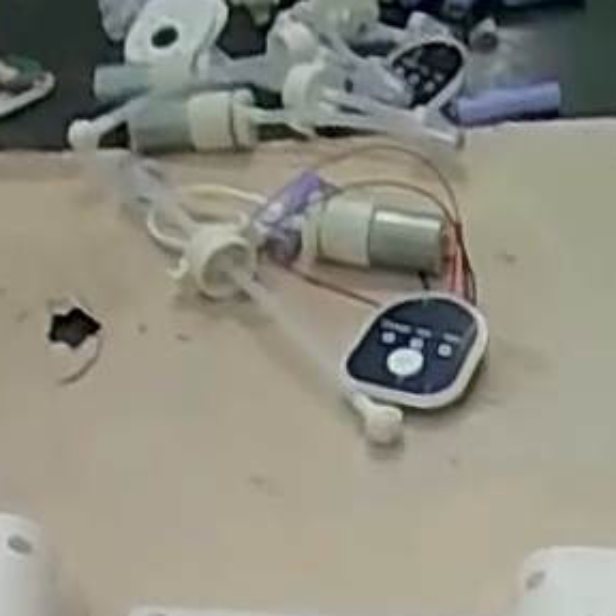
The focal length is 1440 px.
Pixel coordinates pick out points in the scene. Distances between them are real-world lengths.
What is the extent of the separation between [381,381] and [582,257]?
0.137 meters

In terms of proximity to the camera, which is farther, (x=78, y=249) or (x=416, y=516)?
(x=78, y=249)

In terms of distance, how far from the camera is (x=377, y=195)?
1.999 feet

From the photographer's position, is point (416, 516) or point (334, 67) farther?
point (334, 67)

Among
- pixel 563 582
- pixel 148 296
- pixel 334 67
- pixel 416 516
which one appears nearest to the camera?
pixel 563 582

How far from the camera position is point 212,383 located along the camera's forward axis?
581 millimetres

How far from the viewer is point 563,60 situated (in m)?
0.779

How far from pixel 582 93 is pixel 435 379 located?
297mm

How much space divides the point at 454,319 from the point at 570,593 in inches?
6.47

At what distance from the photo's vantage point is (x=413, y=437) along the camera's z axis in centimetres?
53.8

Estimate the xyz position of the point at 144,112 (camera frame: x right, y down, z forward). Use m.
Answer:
(-0.078, -0.093, 0.707)

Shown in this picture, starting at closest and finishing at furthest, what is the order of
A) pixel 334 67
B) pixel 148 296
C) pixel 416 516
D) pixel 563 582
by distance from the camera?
pixel 563 582, pixel 416 516, pixel 148 296, pixel 334 67

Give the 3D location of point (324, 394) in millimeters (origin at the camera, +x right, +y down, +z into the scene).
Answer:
(6, 33, 542)

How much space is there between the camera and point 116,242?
666 mm

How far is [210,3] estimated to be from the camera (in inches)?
31.15

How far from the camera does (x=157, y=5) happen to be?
2.625 feet

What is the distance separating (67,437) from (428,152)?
0.684ft

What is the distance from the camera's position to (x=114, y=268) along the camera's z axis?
648 millimetres

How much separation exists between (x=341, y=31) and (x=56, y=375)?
24.8 cm

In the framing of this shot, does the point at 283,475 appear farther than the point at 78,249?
No

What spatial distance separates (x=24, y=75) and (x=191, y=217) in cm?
16.8

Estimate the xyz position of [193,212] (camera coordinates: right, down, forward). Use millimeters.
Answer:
(-50, -41, 645)

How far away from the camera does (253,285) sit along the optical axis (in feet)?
1.958
